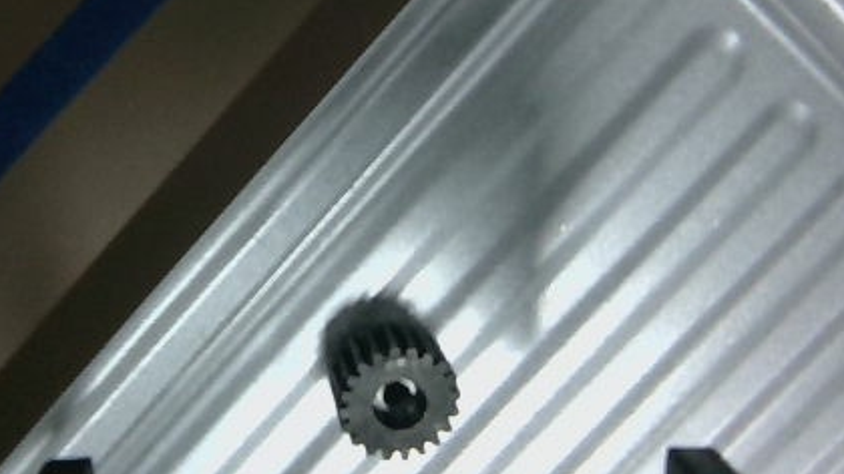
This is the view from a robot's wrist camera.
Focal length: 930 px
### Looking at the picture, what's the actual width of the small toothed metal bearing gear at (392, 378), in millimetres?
I'd say 20 millimetres.

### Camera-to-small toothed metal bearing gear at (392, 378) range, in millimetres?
It's roughly 159 millimetres from the lens.

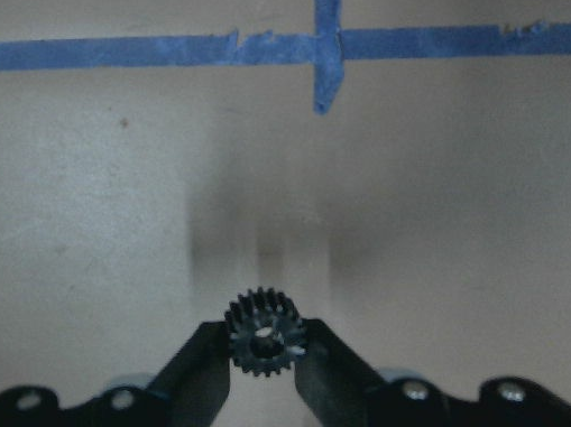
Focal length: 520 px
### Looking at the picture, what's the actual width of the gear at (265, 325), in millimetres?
I'd say 20 millimetres.

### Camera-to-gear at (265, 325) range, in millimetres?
It's roughly 139 millimetres from the lens.

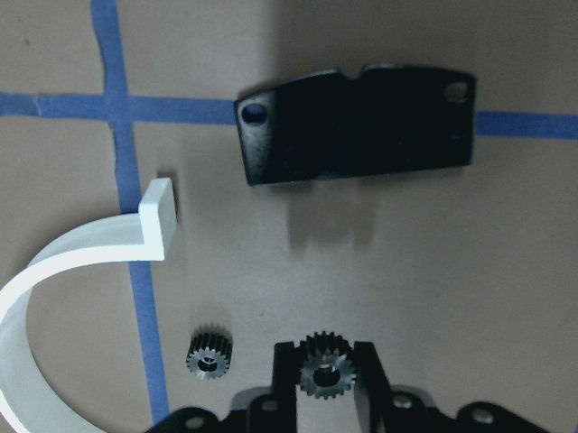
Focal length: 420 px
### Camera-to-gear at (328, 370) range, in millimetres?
It's roughly 151 millimetres from the lens.

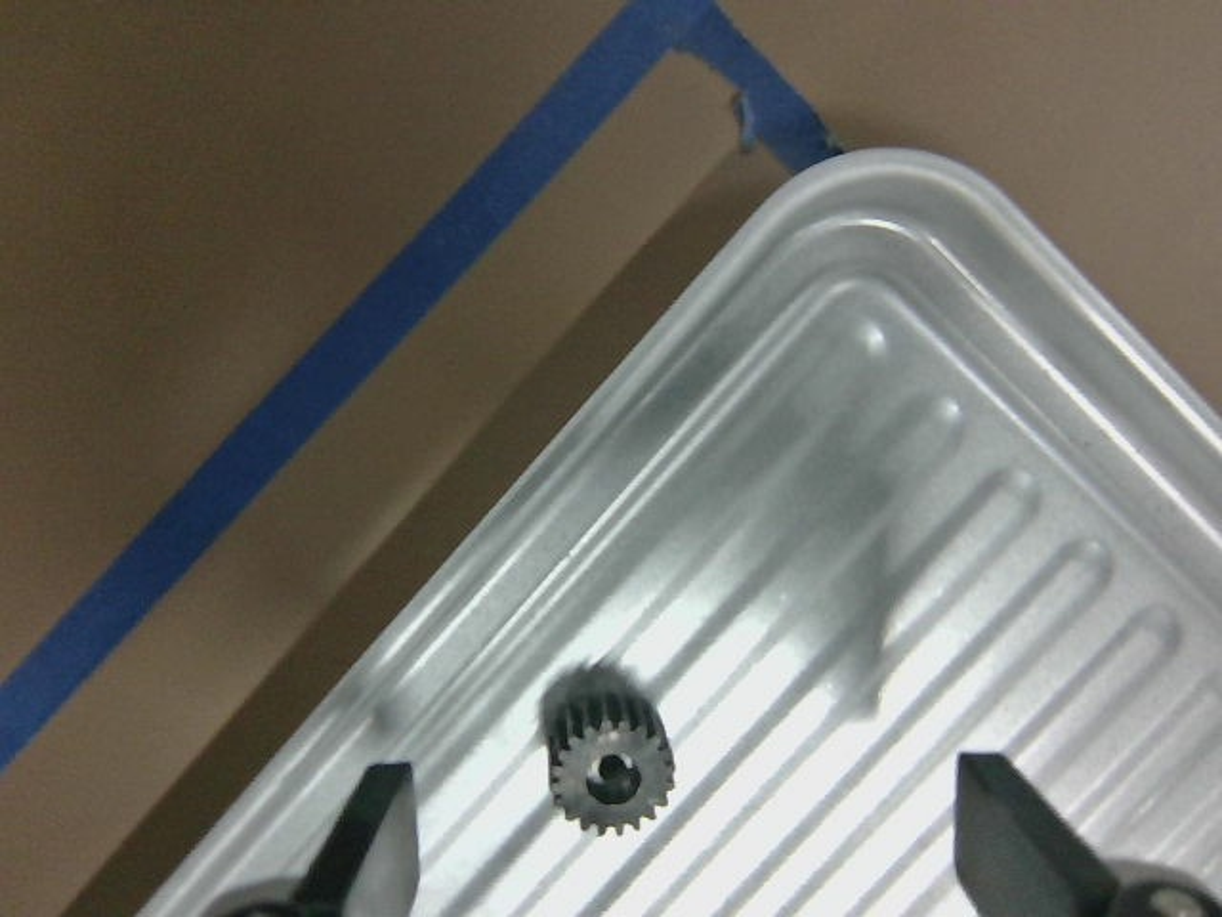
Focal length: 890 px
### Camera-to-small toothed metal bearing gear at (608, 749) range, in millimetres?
It's roughly 147 millimetres from the lens.

